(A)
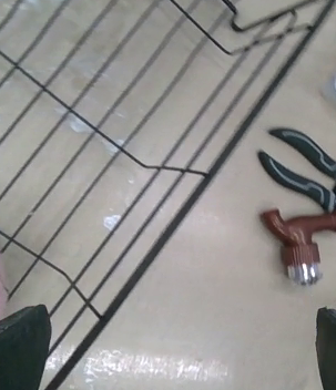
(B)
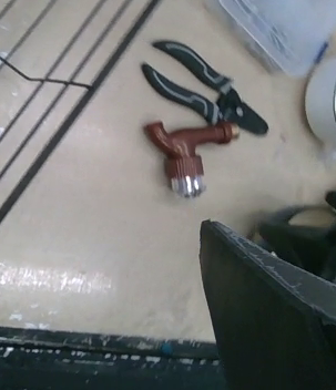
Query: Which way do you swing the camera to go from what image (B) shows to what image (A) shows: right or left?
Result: left
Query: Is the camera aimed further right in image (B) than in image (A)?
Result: yes
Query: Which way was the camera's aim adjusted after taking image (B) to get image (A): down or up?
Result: up
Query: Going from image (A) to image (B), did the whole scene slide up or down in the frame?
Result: up
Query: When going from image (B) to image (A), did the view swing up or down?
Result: up
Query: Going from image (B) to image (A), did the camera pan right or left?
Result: left
